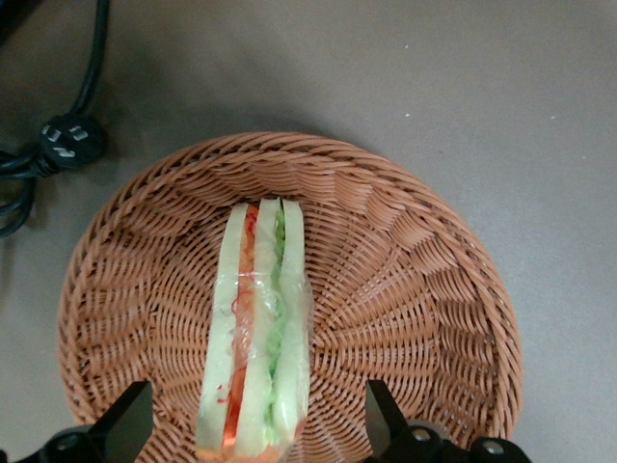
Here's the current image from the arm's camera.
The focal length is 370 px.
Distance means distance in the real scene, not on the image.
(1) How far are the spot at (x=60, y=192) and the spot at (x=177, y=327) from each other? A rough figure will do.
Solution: 14 centimetres
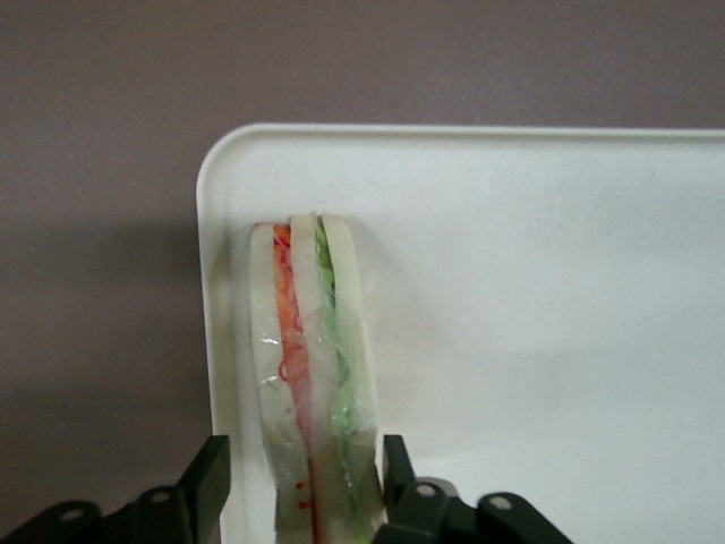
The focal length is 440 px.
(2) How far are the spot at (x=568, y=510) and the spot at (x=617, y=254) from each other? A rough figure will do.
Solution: 16 centimetres
